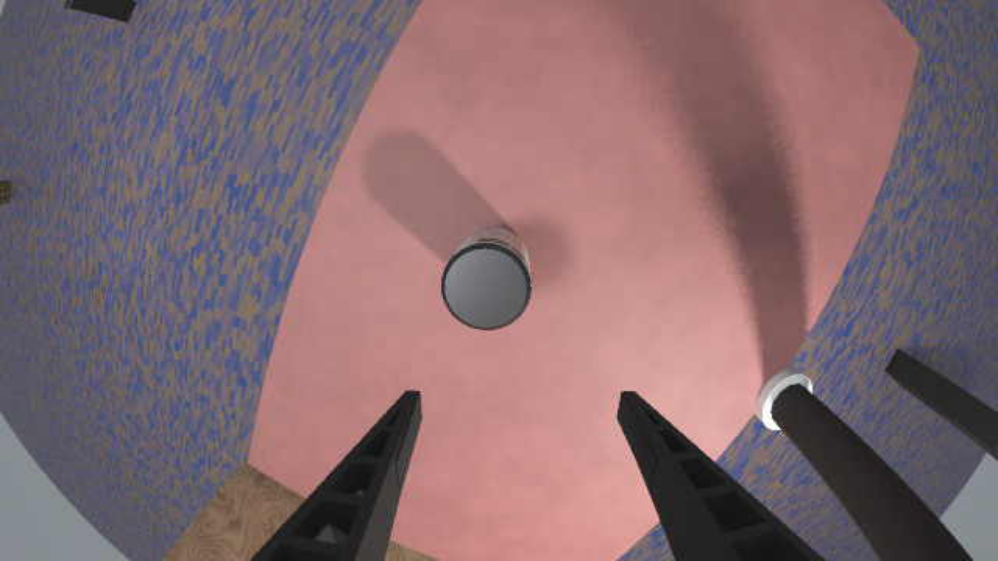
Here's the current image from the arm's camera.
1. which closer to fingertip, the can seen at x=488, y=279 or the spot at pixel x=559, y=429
can seen at x=488, y=279
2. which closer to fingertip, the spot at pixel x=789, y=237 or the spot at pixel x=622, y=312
spot at pixel x=622, y=312
